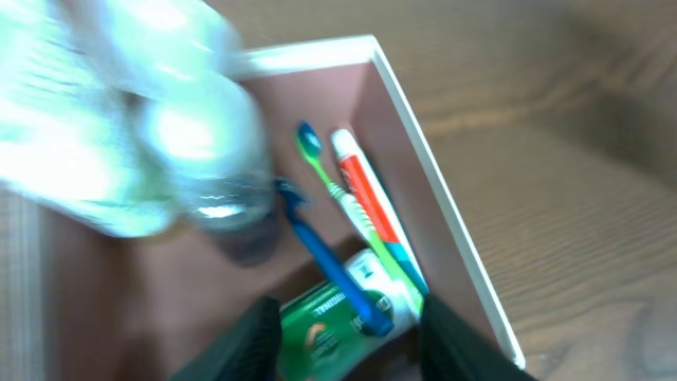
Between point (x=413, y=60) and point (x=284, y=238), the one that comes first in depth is point (x=284, y=238).
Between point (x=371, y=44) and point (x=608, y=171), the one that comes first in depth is point (x=371, y=44).
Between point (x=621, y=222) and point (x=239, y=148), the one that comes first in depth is point (x=239, y=148).
